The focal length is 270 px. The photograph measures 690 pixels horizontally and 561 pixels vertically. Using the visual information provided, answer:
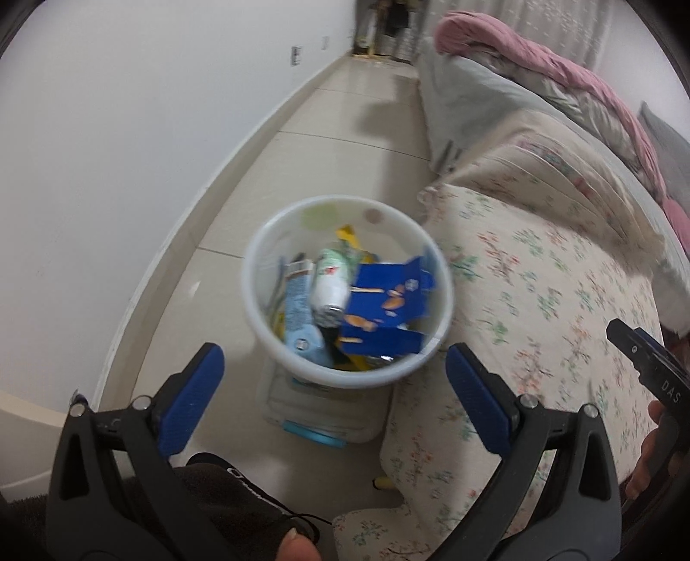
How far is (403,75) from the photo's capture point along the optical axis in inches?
64.54

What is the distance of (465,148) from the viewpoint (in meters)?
0.50

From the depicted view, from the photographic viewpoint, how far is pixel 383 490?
13.81 inches

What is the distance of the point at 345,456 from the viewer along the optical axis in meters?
0.39

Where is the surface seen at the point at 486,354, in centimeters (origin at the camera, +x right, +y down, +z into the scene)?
(12.0, 6.5, 17.7)

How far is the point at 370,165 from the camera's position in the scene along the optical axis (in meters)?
0.83

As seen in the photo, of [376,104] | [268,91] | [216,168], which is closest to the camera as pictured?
[216,168]

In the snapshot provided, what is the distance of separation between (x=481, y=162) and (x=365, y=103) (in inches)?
45.06

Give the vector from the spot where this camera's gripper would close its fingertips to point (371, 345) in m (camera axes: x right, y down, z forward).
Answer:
(0.030, 0.023, 0.072)

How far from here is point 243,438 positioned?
1.262 ft

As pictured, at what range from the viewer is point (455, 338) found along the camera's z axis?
0.652ft

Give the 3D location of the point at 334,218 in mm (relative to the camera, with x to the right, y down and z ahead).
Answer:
(1, -58, 284)

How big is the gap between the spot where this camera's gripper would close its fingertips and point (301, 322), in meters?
0.11

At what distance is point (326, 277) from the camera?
0.837ft

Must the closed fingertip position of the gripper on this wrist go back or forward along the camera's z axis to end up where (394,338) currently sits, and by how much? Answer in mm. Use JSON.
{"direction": "forward", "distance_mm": 66}

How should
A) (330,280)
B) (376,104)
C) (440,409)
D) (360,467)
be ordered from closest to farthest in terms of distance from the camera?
1. (440,409)
2. (330,280)
3. (360,467)
4. (376,104)

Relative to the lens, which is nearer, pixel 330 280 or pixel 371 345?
pixel 371 345

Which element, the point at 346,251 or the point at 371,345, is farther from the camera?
the point at 346,251

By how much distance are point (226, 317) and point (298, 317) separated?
32.7 cm

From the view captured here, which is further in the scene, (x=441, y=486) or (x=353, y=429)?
(x=353, y=429)

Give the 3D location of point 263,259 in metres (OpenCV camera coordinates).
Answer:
(-0.067, -0.012, 0.247)

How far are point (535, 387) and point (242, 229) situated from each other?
651mm

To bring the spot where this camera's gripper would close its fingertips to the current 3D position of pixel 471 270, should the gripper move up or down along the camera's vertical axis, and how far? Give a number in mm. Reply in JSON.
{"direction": "up", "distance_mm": 36}

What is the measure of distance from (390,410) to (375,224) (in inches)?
9.26

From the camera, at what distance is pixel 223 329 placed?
0.49 meters

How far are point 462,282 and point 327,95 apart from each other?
1.35 m

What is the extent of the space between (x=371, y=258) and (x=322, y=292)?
0.09m
